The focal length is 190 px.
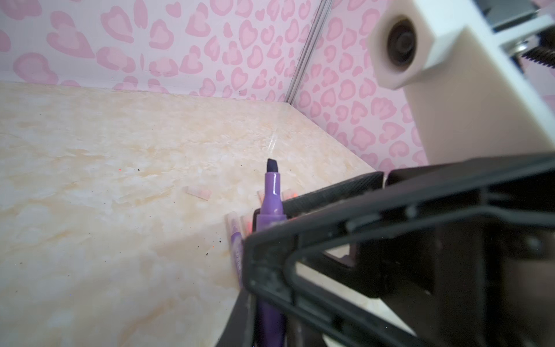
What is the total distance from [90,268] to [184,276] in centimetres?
9.2

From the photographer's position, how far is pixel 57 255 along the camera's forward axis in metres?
0.198

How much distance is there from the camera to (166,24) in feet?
1.605

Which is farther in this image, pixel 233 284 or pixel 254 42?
pixel 254 42

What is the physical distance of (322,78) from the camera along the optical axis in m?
0.816

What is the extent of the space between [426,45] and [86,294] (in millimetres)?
303

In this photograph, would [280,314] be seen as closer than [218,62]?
Yes

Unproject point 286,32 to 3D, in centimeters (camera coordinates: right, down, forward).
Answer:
(6.0, -48.6, 72.0)

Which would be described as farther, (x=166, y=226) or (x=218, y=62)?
(x=218, y=62)

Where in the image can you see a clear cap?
(233, 221)

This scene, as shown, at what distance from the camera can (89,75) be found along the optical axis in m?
0.453

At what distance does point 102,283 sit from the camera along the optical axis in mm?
195

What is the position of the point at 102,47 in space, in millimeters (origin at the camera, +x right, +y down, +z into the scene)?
(-379, -267, 440)

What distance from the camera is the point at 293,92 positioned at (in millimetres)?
904

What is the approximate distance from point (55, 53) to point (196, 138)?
322 millimetres

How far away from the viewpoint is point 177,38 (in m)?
0.520

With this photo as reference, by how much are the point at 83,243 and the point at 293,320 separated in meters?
0.262

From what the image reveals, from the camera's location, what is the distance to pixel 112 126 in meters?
0.368

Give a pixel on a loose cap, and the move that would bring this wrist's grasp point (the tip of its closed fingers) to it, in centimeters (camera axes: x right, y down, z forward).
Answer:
(198, 193), offset (-11.7, -2.0, 22.7)
